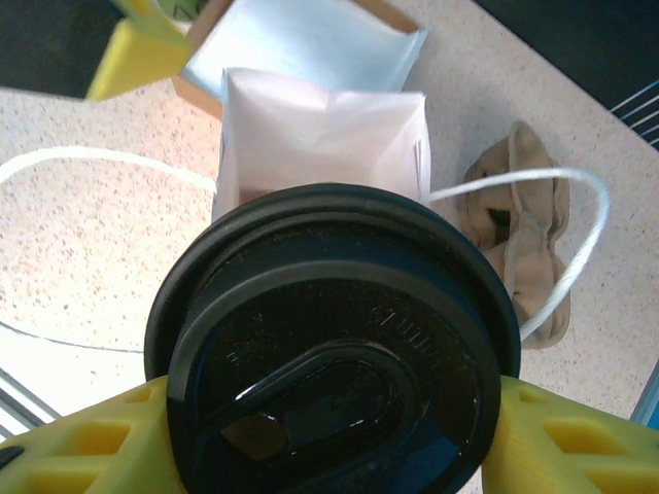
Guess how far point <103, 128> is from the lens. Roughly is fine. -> around 45 centimeters
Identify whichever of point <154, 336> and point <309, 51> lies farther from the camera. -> point <309, 51>
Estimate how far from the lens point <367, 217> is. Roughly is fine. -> around 8 centimeters
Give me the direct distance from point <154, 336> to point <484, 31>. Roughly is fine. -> around 63 centimeters
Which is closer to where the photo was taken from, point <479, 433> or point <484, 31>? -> point <479, 433>
